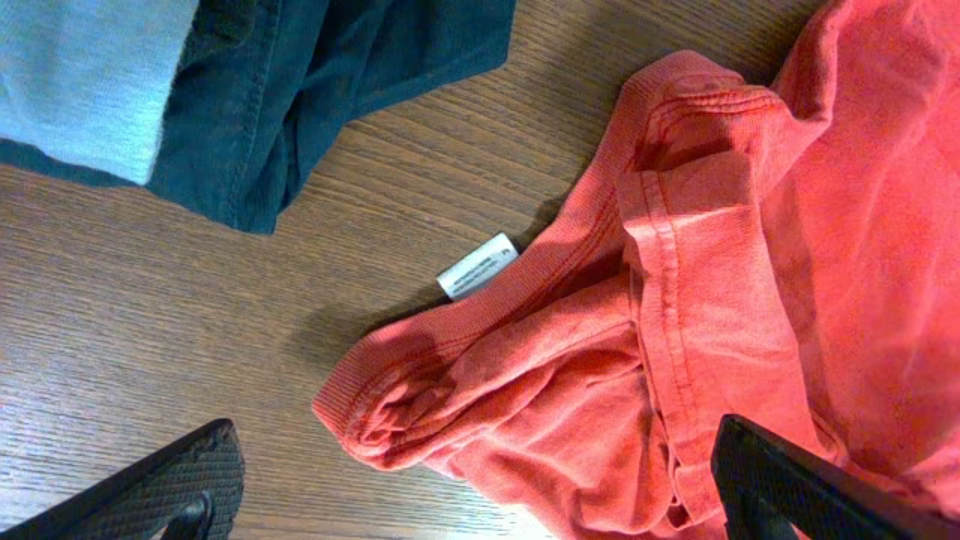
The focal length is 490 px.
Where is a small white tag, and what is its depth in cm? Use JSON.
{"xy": [479, 266], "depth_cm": 20.0}
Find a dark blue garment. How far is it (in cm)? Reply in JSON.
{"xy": [345, 90], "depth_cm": 14.9}
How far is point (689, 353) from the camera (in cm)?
18.2
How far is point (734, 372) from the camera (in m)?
0.190
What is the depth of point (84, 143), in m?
0.104
